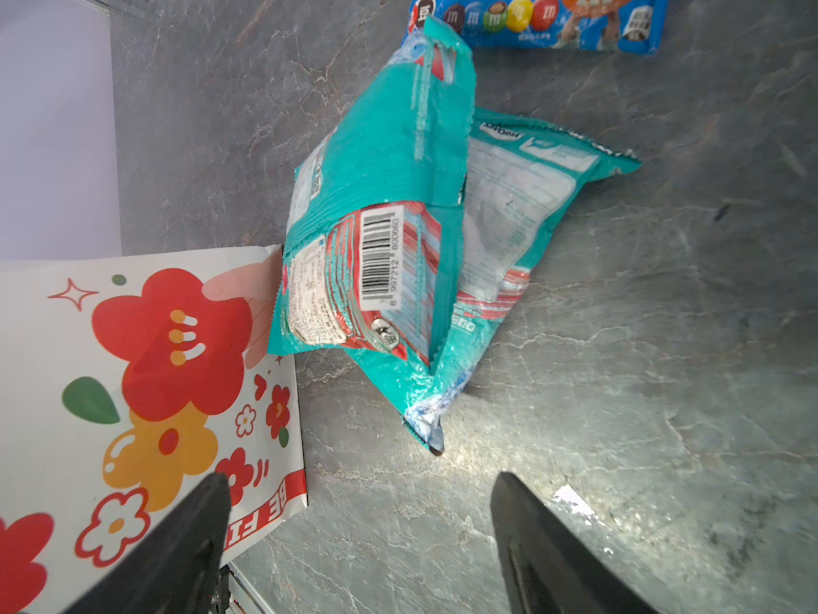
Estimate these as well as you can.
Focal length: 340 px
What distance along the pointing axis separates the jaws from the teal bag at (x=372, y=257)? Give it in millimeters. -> 62 millimeters
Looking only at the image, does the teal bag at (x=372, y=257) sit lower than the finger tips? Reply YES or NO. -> NO
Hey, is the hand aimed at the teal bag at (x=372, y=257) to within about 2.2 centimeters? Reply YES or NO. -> NO
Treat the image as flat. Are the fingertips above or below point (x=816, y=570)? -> above
